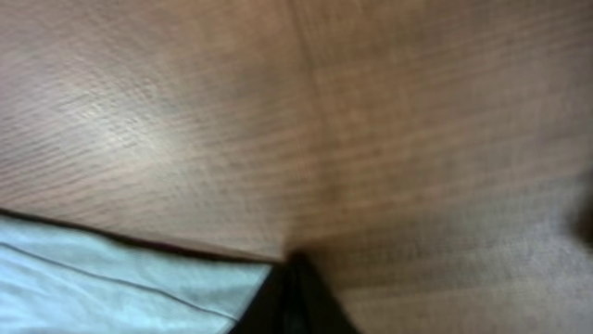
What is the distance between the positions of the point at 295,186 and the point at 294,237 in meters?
0.017

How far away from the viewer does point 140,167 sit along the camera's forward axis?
97 mm

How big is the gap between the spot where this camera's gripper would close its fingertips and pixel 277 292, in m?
0.025

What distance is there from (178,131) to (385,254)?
74mm

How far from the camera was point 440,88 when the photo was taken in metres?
0.078

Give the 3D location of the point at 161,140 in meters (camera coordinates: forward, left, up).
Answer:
(0.094, 0.041, 0.008)

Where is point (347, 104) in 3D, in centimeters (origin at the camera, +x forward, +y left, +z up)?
(8.2, -1.5, 1.7)

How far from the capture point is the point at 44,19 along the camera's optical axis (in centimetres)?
9.0

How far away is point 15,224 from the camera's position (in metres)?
0.111

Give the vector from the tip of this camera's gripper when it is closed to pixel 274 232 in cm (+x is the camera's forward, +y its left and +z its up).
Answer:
(0.1, 0.6, 1.4)

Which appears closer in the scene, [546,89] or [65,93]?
[546,89]

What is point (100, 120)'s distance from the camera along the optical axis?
95 mm

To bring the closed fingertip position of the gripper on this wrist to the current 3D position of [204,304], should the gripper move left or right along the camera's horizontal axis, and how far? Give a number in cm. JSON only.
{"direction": "left", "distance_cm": 3.2}

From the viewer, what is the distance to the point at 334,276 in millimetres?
96

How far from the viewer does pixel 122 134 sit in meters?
0.095

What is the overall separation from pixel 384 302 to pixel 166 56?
0.330ft

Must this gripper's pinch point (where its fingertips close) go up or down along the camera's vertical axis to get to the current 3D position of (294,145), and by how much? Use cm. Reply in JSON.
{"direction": "up", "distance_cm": 4.1}

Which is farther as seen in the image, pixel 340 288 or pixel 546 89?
pixel 340 288

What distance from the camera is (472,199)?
83 mm

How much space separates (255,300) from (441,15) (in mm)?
81

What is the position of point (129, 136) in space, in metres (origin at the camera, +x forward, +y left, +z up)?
(0.095, 0.052, 0.009)

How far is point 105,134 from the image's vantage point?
0.096 metres

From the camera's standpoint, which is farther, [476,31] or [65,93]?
[65,93]

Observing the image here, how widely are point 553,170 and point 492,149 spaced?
0.054 ft
